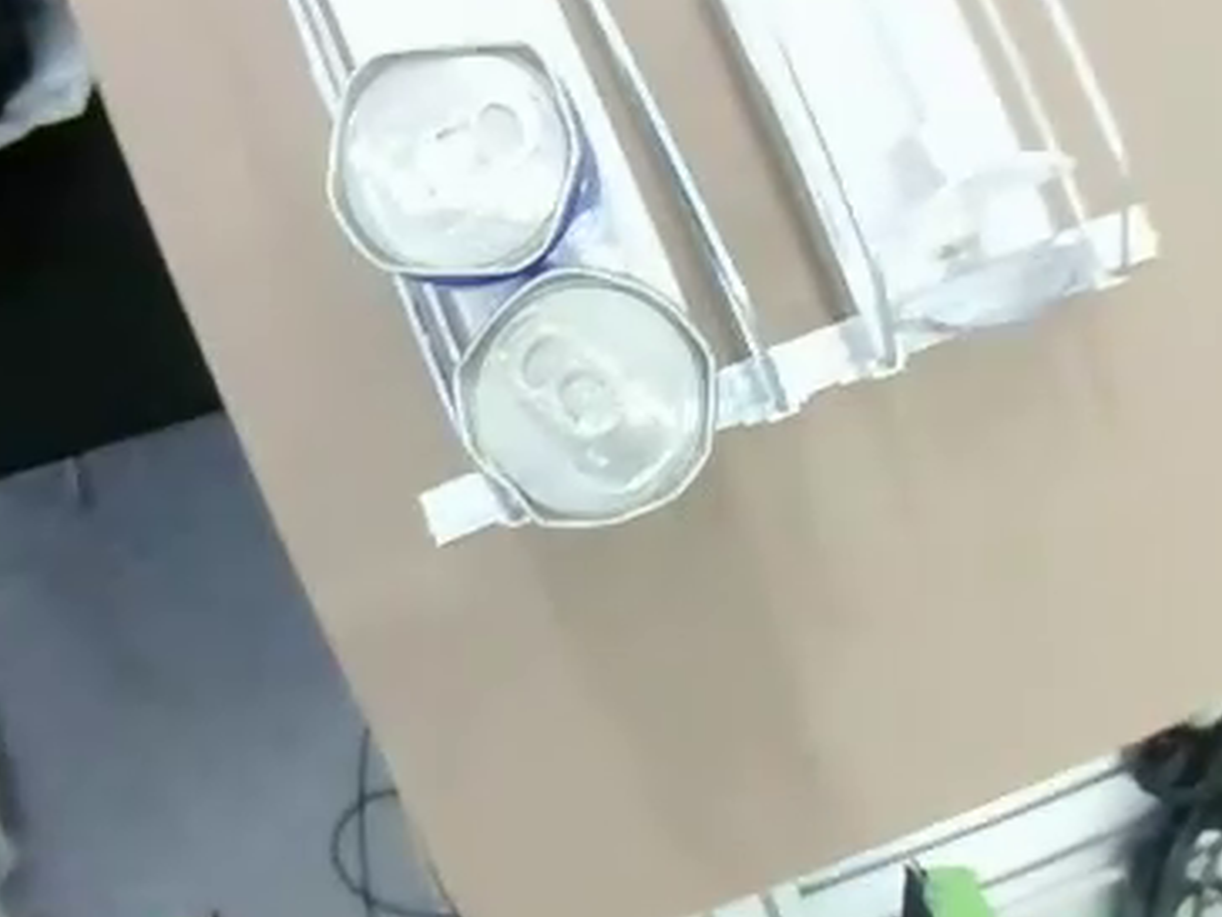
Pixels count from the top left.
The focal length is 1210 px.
How much jaw opening does the can seen at (461, 156) require (meters)? Just the number.

0.053

